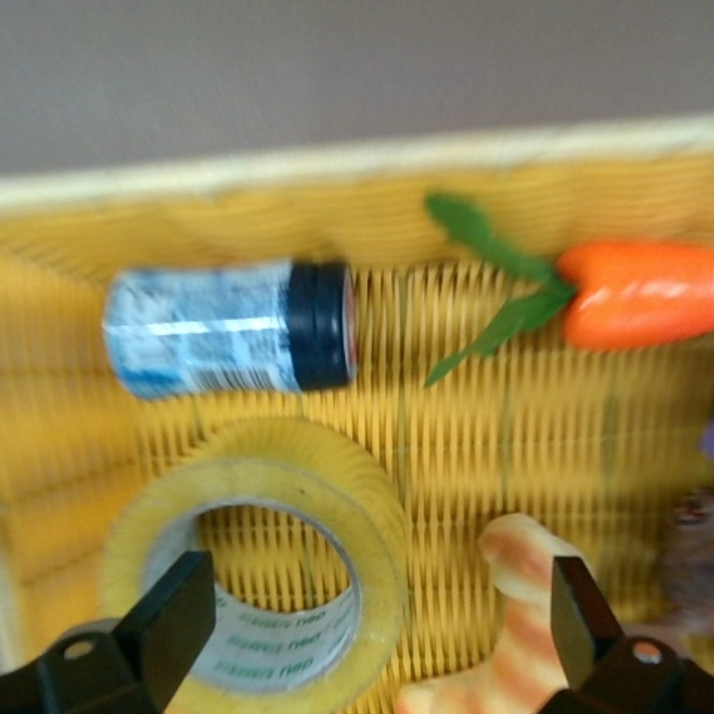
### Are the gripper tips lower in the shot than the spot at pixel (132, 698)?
No.

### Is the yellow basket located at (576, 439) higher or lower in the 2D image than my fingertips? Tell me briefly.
The yellow basket located at (576, 439) is higher in the 2D image.

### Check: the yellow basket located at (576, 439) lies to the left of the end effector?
no

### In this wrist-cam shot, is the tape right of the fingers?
no

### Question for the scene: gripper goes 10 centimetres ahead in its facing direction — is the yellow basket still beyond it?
no

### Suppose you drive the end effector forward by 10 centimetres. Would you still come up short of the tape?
no

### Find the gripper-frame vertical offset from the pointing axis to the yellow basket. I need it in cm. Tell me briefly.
Around 1.9 centimetres up, I think.

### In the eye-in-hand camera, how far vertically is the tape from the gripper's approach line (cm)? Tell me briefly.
Looks like 6.3 centimetres down.

